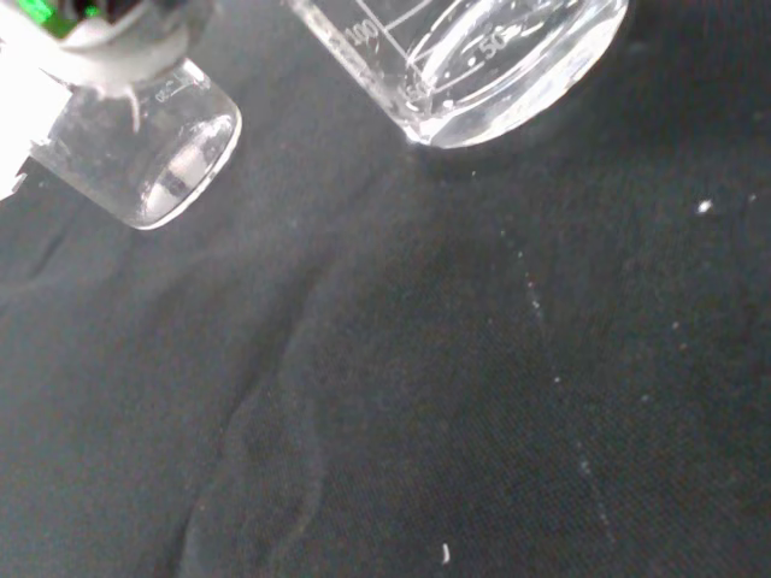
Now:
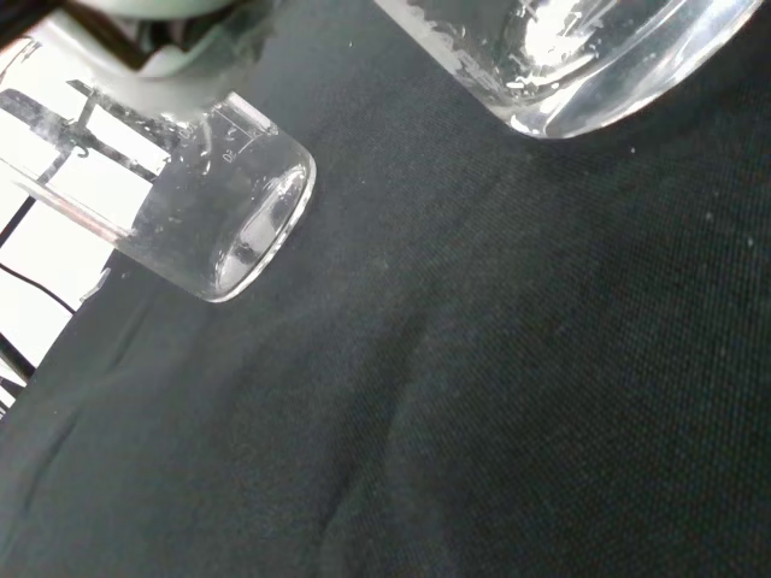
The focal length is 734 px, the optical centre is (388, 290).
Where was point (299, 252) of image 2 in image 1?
[222, 197]
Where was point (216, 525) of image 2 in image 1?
[141, 412]
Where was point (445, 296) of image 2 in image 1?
[335, 258]
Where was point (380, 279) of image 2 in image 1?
[288, 235]
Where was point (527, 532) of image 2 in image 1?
[364, 422]
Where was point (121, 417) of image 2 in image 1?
[46, 320]
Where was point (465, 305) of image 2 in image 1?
[348, 267]
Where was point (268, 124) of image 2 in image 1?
[201, 78]
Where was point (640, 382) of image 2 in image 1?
[445, 334]
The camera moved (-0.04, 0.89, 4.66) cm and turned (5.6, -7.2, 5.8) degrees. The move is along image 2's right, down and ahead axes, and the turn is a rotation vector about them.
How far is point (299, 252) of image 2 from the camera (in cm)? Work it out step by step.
Same point in image 1: (222, 197)
Lens distortion: small
Without the rotation = (222, 197) rotated by (-5.6, 7.2, -5.8) degrees = (313, 283)
Disparity in y = 283 - 252 = 31 px
Pixels from centre = 283 - 290 = -7 px
Depth = (focal length × move down - pixels from centre × move ahead) / disparity = (734 × 0.89 - (-7) × 4.66) / 31 = (653.26 - (-32.62)) / 31 = 685.88 / 31 = 22.1 cm
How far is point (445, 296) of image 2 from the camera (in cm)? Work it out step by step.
Same point in image 1: (335, 258)
Lens distortion: small
Without the rotation = (335, 258) rotated by (-5.6, 7.2, -5.8) degrees = (428, 331)
Disparity in y = 331 - 296 = 35 px
Pixels from centre = 331 - 290 = 41 px
Depth = (focal length × move down - pixels from centre × move ahead) / disparity = (734 × 0.89 - 41 × 4.66) / 35 = (653.26 - 191.06) / 35 = 462.2 / 35 = 13.2 cm
